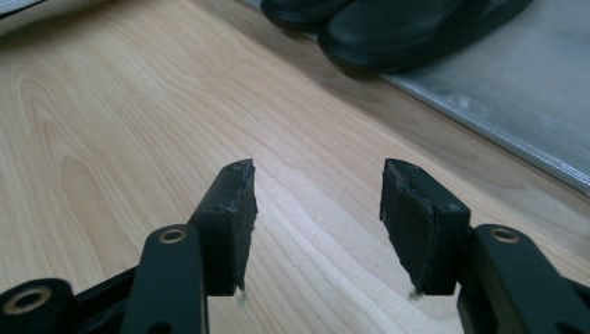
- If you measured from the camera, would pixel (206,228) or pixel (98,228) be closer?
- pixel (206,228)
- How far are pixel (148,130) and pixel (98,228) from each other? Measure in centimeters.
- 9.1 cm
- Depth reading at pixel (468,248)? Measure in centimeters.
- 7.1 cm
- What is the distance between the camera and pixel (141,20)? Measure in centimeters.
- 36.9 cm
